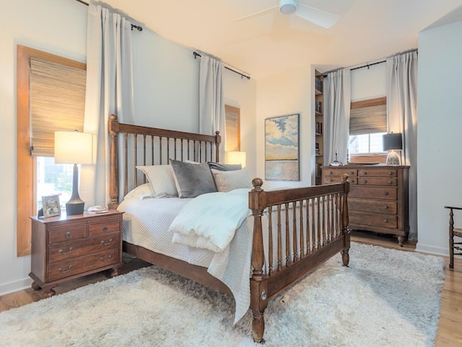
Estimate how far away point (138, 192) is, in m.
2.732
